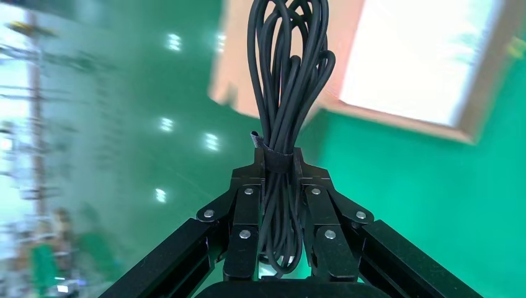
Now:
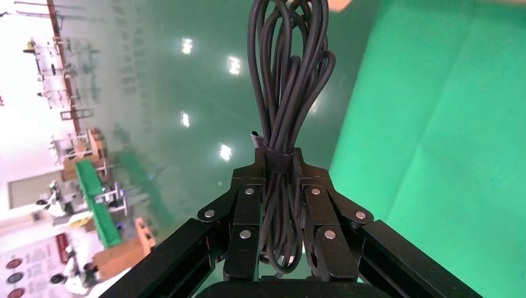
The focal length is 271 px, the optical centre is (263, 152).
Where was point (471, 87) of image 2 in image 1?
[411, 191]
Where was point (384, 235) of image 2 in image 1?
on the gripper
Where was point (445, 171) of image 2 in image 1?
hidden
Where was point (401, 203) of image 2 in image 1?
hidden
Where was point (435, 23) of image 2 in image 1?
[374, 137]
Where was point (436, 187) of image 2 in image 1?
hidden
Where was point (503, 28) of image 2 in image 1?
[424, 146]
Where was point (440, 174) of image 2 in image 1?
hidden
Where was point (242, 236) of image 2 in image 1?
on the gripper
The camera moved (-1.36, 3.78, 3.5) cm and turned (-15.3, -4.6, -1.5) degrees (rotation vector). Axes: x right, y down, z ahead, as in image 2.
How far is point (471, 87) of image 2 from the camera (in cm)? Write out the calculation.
In image 1: (411, 191)
Lens distortion: small
Without the rotation = (411, 191) rotated by (15.3, 4.6, 1.5) degrees = (440, 123)
Disparity in y = 123 - 87 = 36 px
Pixels from centre = 123 - 152 = -29 px
Depth = (focal length × move down - pixels from centre × move ahead) / disparity = (271 × 3.78 - (-29) × 3.5) / 36 = (1024.38 - (-101.5)) / 36 = 1125.88 / 36 = 31.3 cm
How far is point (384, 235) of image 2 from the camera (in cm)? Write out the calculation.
In image 1: it moves with the camera, so can't triangulate
Estimated depth ≈ 9.7 cm
